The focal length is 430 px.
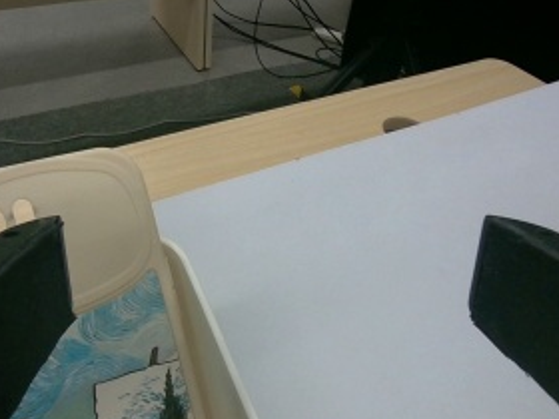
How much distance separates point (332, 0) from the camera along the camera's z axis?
2303mm

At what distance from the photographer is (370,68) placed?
150.4cm

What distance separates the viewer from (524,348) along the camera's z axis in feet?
0.284

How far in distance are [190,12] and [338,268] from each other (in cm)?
156.0

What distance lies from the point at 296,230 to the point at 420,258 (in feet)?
0.307

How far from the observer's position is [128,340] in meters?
0.171

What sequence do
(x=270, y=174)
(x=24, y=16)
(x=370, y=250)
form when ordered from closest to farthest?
(x=370, y=250), (x=270, y=174), (x=24, y=16)

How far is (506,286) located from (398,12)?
56.17 inches

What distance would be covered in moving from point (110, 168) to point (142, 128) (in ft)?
4.416

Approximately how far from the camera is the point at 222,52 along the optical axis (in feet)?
6.011

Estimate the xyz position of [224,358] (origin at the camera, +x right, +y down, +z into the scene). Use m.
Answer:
(-0.019, 0.051, 0.149)

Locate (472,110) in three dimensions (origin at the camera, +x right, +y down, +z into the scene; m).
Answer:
(0.203, -0.105, 0.480)

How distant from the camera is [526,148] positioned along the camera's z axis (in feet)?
1.477

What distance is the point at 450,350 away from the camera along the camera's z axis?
0.932 ft

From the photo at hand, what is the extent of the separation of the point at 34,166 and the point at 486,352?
280 millimetres

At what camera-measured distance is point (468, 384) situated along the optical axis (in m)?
0.271

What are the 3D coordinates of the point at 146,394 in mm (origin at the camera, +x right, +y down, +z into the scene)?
(-55, 76, 175)

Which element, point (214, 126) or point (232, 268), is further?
point (214, 126)

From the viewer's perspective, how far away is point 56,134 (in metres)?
1.349

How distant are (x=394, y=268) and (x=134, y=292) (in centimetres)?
20.7

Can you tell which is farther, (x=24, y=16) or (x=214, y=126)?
(x=24, y=16)

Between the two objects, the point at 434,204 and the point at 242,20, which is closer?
the point at 434,204

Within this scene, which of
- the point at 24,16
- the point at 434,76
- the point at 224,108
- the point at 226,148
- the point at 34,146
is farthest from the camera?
the point at 24,16
